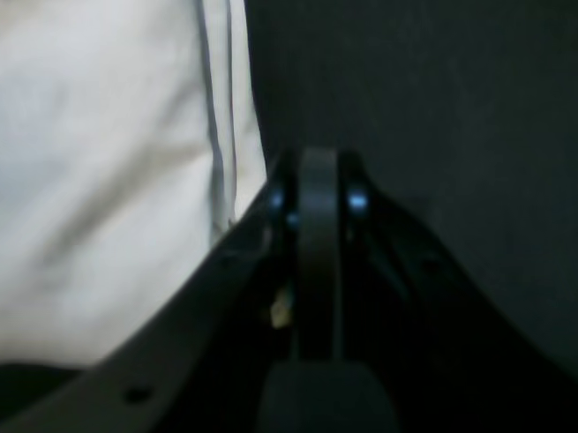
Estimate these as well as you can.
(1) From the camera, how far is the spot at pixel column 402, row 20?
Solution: 7.0 inches
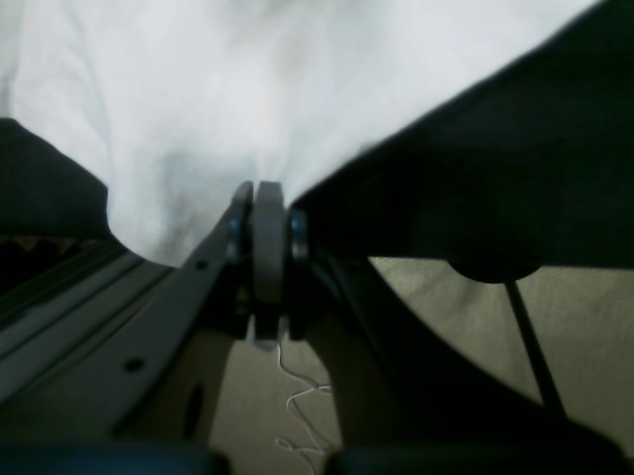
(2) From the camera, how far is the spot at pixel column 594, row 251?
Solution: 4.1 inches
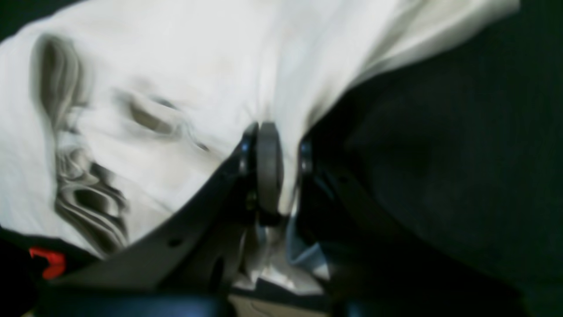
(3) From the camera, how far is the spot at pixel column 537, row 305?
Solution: 5.6 inches
